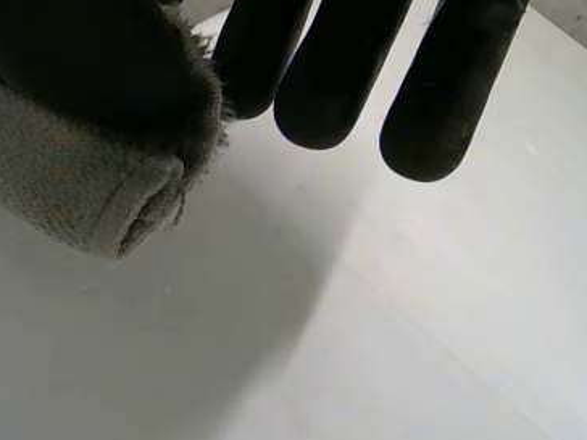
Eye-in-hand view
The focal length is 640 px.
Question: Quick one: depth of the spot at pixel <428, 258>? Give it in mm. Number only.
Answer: 214

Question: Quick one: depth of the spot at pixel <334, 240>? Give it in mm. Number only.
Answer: 193

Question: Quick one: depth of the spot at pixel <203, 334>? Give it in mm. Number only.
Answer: 142

